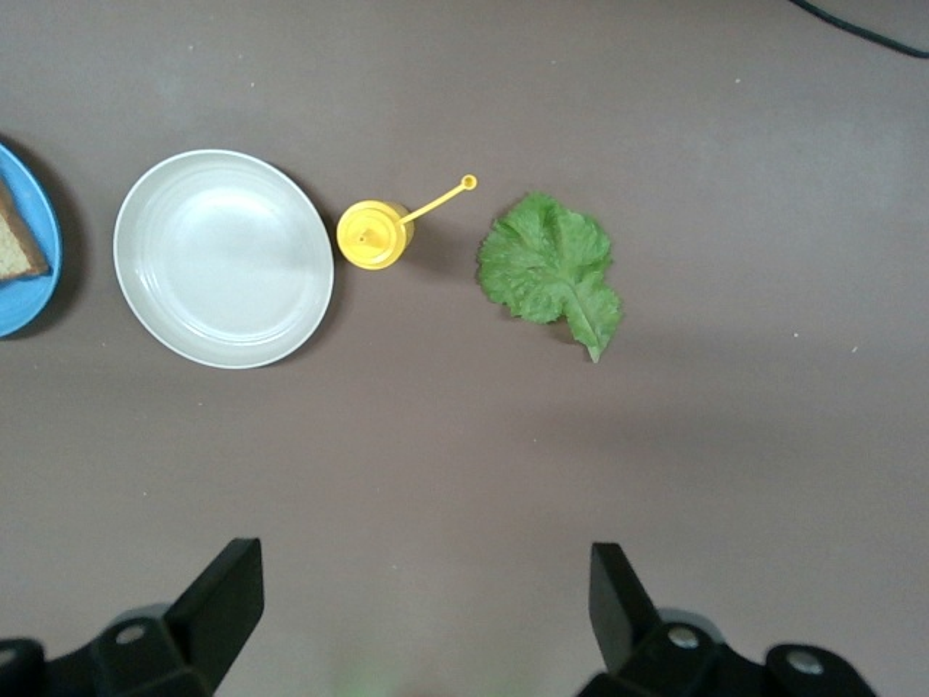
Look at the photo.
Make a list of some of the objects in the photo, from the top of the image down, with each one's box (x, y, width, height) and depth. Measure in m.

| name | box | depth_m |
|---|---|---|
| blue plate | [0, 145, 62, 192] | 0.531 |
| white plate | [113, 150, 221, 219] | 0.526 |
| yellow plastic bottle | [337, 174, 141, 96] | 0.380 |
| bread slice | [0, 177, 48, 105] | 0.508 |
| green lettuce leaf | [478, 193, 145, 170] | 0.525 |

